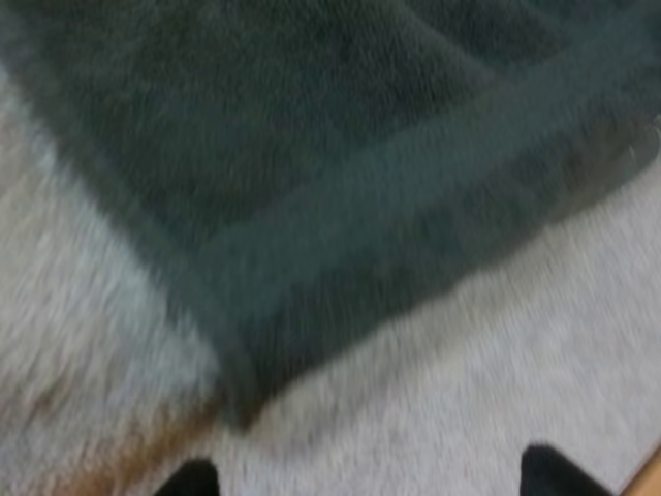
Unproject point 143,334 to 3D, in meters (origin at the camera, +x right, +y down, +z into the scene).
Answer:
(-0.054, 0.021, 0.172)

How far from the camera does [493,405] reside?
0.789ft

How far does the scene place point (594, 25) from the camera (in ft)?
0.898

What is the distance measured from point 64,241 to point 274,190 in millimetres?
61

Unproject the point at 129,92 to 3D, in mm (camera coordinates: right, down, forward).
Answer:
(-57, -45, 171)

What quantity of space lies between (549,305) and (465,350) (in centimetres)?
4.9

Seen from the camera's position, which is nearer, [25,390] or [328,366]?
[25,390]

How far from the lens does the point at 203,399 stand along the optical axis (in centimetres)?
18.1

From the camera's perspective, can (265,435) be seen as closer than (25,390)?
No

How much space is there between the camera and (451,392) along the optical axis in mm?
230

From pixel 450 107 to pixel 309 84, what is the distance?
0.185ft

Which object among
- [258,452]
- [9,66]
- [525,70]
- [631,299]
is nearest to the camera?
[9,66]

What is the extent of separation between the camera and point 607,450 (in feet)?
0.908

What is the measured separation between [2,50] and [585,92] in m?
0.220

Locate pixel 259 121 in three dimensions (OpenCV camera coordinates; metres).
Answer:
(-0.025, -0.041, 0.190)

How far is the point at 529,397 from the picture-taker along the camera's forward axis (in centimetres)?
25.1

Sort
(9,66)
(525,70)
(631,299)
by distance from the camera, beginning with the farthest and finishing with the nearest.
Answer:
(631,299) > (525,70) > (9,66)

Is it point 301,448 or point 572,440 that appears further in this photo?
point 572,440

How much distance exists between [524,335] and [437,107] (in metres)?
0.096

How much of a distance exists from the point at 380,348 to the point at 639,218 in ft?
0.505

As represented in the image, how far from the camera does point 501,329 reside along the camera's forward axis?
243 millimetres

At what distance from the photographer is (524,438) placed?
24.9 cm

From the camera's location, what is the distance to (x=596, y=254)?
0.274 meters
